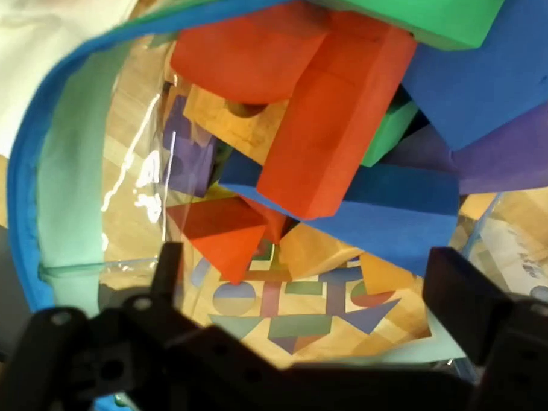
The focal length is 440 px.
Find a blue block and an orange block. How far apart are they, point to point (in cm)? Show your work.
Blue block: pixel (474, 87), depth ~ 22.7 cm
Orange block: pixel (346, 89), depth ~ 20.9 cm
Offset across the image ~ 7.1 cm
Depth offset = 22.7 - 20.9 = 1.8 cm
Total distance = sqrt(offset across the image**2 + depth offset**2) = sqrt(7.1**2 + 1.8**2) = 7.3 cm
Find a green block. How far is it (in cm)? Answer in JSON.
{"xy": [448, 20], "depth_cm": 18.1}
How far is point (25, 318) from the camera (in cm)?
234.8
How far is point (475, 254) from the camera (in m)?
0.40
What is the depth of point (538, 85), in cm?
21.6
